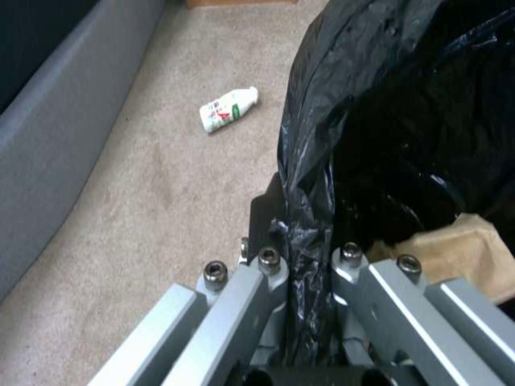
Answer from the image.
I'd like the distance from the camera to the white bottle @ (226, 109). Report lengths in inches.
24.5 in

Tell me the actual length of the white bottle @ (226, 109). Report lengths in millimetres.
145 mm

